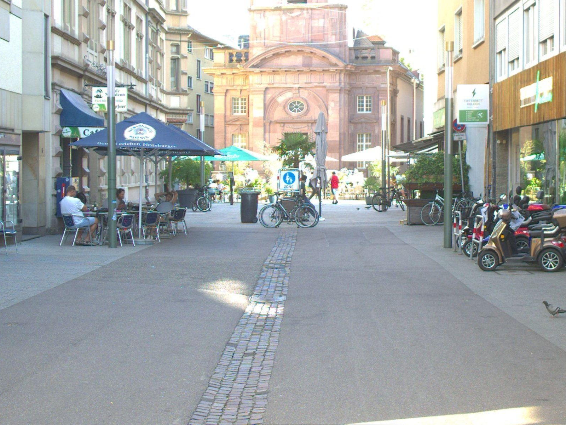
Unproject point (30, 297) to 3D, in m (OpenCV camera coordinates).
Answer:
(-3.23, 1.08, 15.58)

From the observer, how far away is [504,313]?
14492 millimetres

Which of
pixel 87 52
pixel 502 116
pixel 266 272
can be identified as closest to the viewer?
pixel 266 272

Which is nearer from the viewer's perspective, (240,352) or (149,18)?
(240,352)

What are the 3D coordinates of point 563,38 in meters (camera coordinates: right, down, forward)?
(5.60, -3.44, 24.13)

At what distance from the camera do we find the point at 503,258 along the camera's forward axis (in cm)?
2004

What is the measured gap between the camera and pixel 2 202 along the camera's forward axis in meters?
25.1

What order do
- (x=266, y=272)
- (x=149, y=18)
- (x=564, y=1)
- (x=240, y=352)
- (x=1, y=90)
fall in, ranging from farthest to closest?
(x=149, y=18) > (x=1, y=90) > (x=564, y=1) > (x=266, y=272) > (x=240, y=352)

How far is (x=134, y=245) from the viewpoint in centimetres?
2716

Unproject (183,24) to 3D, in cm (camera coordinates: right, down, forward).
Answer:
(-474, -884, 5743)

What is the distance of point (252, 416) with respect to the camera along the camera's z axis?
8337 millimetres

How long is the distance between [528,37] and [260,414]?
21071 millimetres

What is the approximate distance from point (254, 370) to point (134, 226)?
16964 millimetres

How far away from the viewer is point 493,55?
33735mm

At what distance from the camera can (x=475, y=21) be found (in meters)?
37.2

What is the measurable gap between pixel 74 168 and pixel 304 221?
7.31 m

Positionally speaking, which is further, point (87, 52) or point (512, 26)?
point (87, 52)

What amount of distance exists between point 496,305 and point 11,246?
44.6 ft

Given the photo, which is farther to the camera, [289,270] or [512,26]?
[512,26]

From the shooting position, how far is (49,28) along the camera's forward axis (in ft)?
92.8

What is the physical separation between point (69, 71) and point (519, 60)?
11648mm

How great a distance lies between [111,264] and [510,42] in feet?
44.1

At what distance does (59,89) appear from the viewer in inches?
1148
